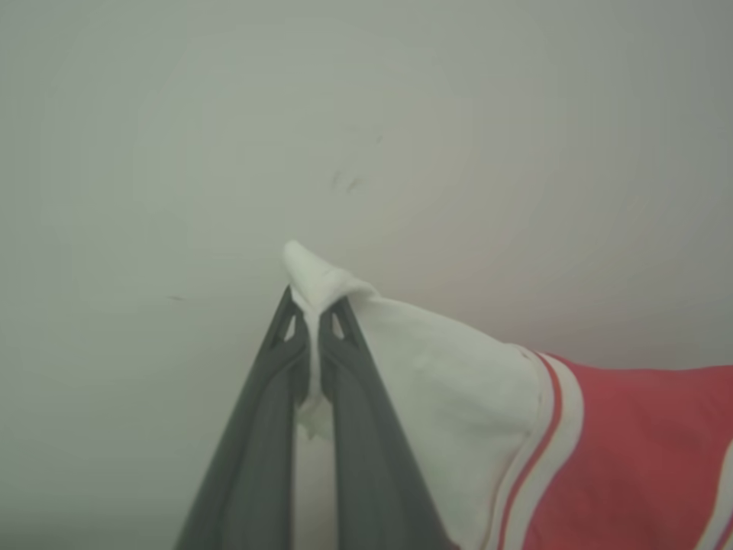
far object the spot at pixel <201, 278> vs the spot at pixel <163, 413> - the spot at pixel <163, 413>
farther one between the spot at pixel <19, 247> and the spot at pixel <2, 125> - the spot at pixel <19, 247>
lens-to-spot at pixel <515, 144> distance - 25.0 cm
